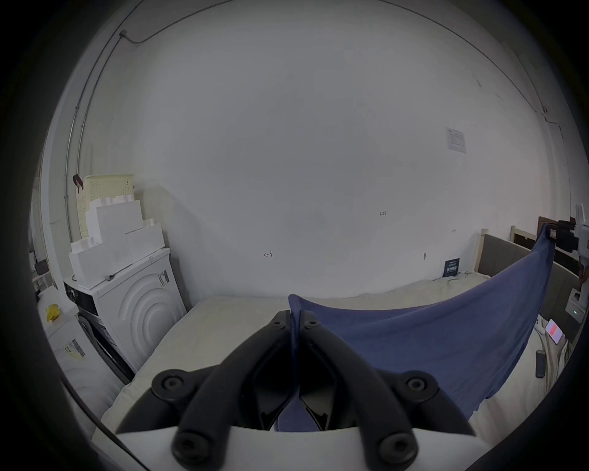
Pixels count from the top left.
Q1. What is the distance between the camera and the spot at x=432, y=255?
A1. The camera is 36.1 inches from the spot at x=432, y=255.

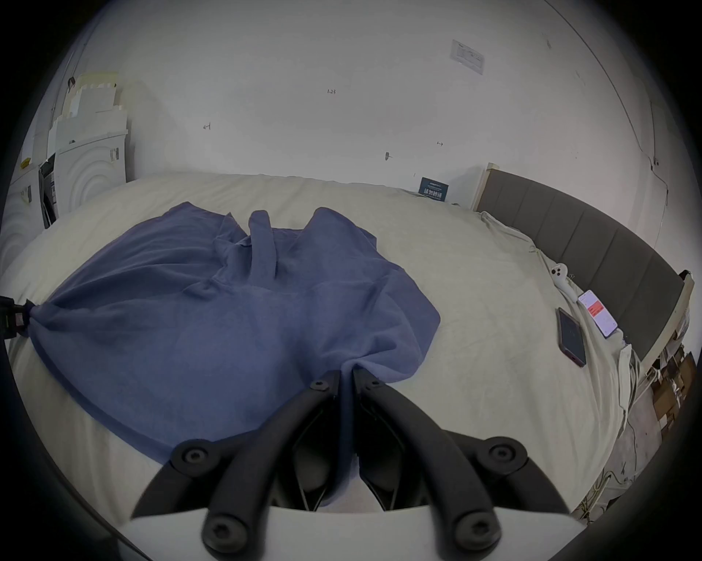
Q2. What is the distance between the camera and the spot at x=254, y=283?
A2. The camera is 7.7 inches from the spot at x=254, y=283.

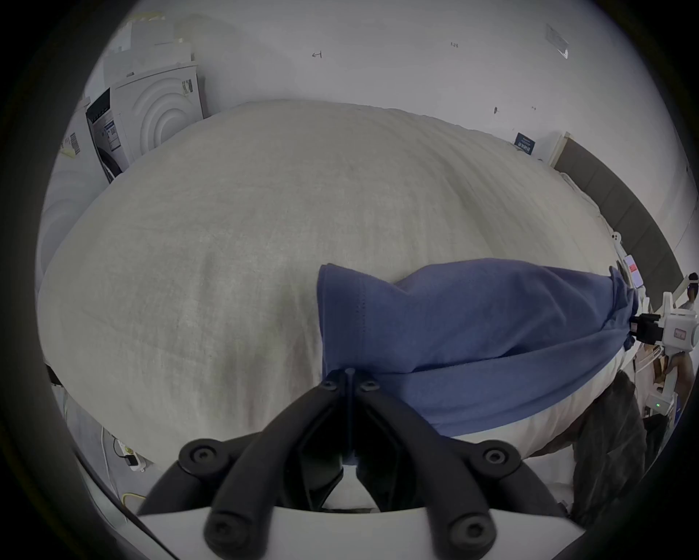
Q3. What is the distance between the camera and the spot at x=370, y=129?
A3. The camera is 15.4 inches from the spot at x=370, y=129.

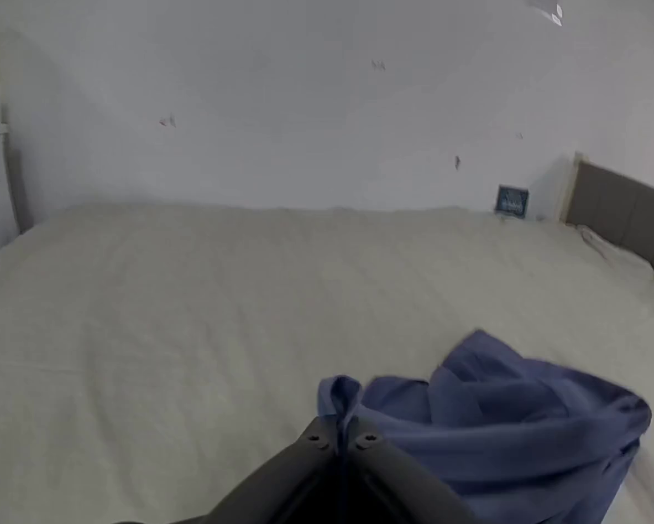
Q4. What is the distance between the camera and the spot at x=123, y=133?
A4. The camera is 31.6 inches from the spot at x=123, y=133.

